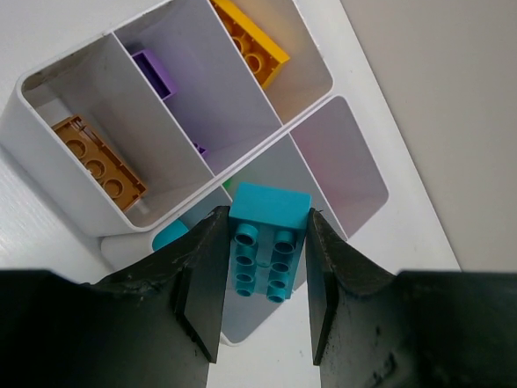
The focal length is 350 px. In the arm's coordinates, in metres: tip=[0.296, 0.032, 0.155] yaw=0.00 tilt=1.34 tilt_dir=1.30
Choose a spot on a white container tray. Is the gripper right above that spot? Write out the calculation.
White container tray: at (53, 164)
Spot straight below the gripper: (267, 218)
Gap right in the image ~ -0.060 m
Gap up in the image ~ 0.034 m
Image right, in the arm's axes = (cos(yaw), sin(yaw)) = (cos(0.00), sin(0.00)) = (1.000, 0.000)
Image up, in the arm's axes = (-sin(yaw), cos(yaw)) = (0.000, 1.000)
Move = gap right * image right + gap up * image up = -0.060 * (1.000, 0.000) + 0.034 * (0.000, 1.000) = (-0.060, 0.034) m
Target = tip + move = (0.296, 0.032) + (-0.060, 0.034) = (0.236, 0.066) m
Length of the move = sqrt((-0.060)**2 + 0.034**2) = 0.069 m
Lined up (within 0.02 m)? 0.069 >= 0.02, so no
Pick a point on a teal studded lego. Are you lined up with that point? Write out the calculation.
Teal studded lego: at (265, 251)
Spot straight below the gripper: (267, 218)
Gap right in the image ~ 0.001 m
Gap up in the image ~ -0.013 m
Image right, in the arm's axes = (cos(yaw), sin(yaw)) = (cos(0.00), sin(0.00)) = (1.000, 0.000)
Image up, in the arm's axes = (-sin(yaw), cos(yaw)) = (0.000, 1.000)
Move = gap right * image right + gap up * image up = 0.001 * (1.000, 0.000) + (-0.013) * (0.000, 1.000) = (0.001, -0.013) m
Target = tip + move = (0.296, 0.032) + (0.001, -0.013) = (0.297, 0.019) m
Length of the move = sqrt(0.001**2 + (-0.013)**2) = 0.013 m
Lined up (within 0.02 m)? 0.013 < 0.02, so yes
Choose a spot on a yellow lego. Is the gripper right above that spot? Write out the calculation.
Yellow lego: at (251, 40)
Spot straight below the gripper: (267, 218)
Gap right in the image ~ 0.018 m (measured in the arm's xy plane; from this camera angle, the point appears left of the landing spot)
Gap up in the image ~ 0.128 m
Image right, in the arm's axes = (cos(yaw), sin(yaw)) = (cos(0.00), sin(0.00)) = (1.000, 0.000)
Image up, in the arm's axes = (-sin(yaw), cos(yaw)) = (0.000, 1.000)
Move = gap right * image right + gap up * image up = 0.018 * (1.000, 0.000) + 0.128 * (0.000, 1.000) = (0.018, 0.128) m
Target = tip + move = (0.296, 0.032) + (0.018, 0.128) = (0.314, 0.160) m
Length of the move = sqrt(0.018**2 + 0.128**2) = 0.129 m
Lined up (within 0.02 m)? 0.129 >= 0.02, so no
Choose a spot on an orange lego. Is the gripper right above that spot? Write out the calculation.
Orange lego: at (99, 162)
Spot straight below the gripper: (267, 218)
Gap right in the image ~ -0.031 m
Gap up in the image ~ 0.048 m
Image right, in the arm's axes = (cos(yaw), sin(yaw)) = (cos(0.00), sin(0.00)) = (1.000, 0.000)
Image up, in the arm's axes = (-sin(yaw), cos(yaw)) = (0.000, 1.000)
Move = gap right * image right + gap up * image up = -0.031 * (1.000, 0.000) + 0.048 * (0.000, 1.000) = (-0.031, 0.048) m
Target = tip + move = (0.296, 0.032) + (-0.031, 0.048) = (0.265, 0.080) m
Length of the move = sqrt((-0.031)**2 + 0.048**2) = 0.057 m
Lined up (within 0.02 m)? 0.057 >= 0.02, so no
